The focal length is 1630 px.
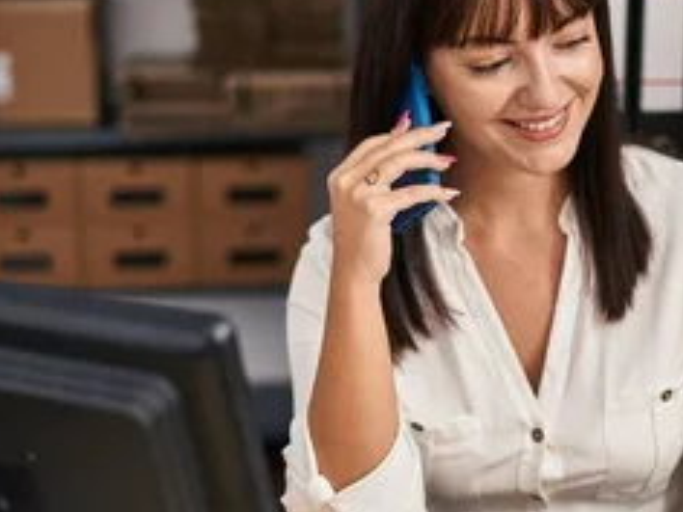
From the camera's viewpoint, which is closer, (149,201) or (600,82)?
(600,82)

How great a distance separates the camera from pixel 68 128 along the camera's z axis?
115 inches

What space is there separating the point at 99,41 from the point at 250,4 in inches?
12.3

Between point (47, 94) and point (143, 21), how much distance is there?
17.4 inches

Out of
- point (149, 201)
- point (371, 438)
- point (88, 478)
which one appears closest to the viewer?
point (88, 478)

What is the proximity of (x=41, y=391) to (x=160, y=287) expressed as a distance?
6.67ft

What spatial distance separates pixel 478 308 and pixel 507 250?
9 cm

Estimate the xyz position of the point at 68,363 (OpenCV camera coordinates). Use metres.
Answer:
(-0.16, 0.06, 0.93)

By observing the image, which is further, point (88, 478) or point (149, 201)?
point (149, 201)

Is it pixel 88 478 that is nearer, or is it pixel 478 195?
pixel 88 478

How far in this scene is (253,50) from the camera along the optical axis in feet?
9.96

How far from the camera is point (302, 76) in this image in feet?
9.71

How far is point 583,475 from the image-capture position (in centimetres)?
159

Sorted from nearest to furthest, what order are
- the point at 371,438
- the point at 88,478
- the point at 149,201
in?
the point at 88,478
the point at 371,438
the point at 149,201

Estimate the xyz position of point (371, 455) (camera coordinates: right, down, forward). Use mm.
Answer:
(27, 176, 1430)

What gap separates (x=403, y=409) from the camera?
1.57 meters

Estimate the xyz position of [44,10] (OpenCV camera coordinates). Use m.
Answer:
(-0.51, -0.43, 2.88)

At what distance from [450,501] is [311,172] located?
1551mm

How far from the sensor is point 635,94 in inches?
99.0

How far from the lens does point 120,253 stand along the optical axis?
2.94m

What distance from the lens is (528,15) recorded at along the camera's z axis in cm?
151

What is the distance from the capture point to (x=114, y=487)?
37.6 inches

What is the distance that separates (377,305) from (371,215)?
0.26ft
